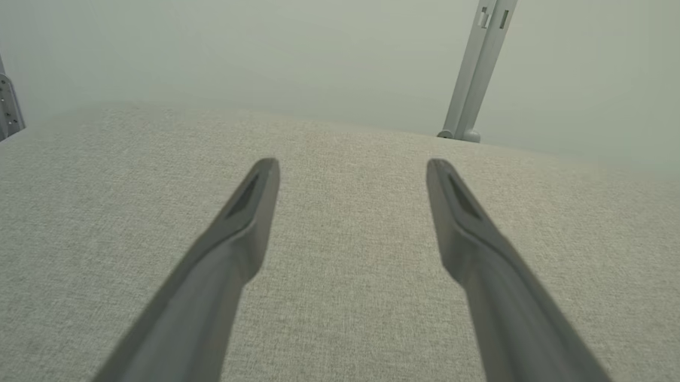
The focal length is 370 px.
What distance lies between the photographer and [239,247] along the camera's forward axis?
0.262 feet

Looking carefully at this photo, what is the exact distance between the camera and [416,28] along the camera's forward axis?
0.677 m

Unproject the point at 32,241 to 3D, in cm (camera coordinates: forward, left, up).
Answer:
(25.1, 21.1, -3.5)

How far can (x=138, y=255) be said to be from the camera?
0.252m

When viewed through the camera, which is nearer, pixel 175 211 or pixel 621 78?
pixel 175 211

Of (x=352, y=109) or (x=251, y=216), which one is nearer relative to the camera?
(x=251, y=216)

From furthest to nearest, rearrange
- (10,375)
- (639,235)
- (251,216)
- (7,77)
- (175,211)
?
(7,77)
(639,235)
(175,211)
(10,375)
(251,216)

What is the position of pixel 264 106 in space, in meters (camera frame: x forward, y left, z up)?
(0.779, 0.161, 0.185)

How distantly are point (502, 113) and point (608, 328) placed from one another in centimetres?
61.6

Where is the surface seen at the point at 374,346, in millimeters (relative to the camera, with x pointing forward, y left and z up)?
(223, -21, -90)

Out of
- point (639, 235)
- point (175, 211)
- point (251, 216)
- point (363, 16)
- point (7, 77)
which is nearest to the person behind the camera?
point (251, 216)

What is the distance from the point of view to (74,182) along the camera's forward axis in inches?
12.03

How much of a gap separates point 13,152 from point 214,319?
40.4cm

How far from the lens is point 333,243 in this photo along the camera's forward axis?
0.281 meters

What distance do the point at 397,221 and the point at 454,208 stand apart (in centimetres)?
22.6

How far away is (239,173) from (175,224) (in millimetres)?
79

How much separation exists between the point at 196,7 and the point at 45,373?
0.665 m

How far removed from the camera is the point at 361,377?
0.209 meters

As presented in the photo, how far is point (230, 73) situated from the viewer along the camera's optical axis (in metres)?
0.740

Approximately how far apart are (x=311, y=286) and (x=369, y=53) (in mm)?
577

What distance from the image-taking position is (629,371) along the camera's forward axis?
0.744ft

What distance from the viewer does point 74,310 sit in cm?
21.8

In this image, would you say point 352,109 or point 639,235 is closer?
point 639,235
